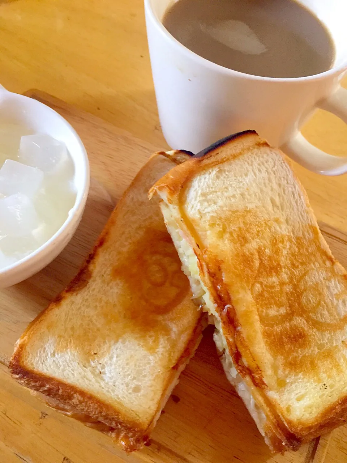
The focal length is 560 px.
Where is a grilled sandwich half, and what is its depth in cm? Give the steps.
Position in the image: (116, 322)
Endpoints: (86, 422), (169, 153)
Span in pixels = sqrt((169 - 86)**2 + (422 - 153)**2) = 282 px
Physical span ~ 10.5 cm
Distance from the camera = focal length * physical span / span in pixels = 560 * 10.5 / 282 = 20.9 cm
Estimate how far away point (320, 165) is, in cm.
23.6
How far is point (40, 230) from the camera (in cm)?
21.2
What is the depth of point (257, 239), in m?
0.214
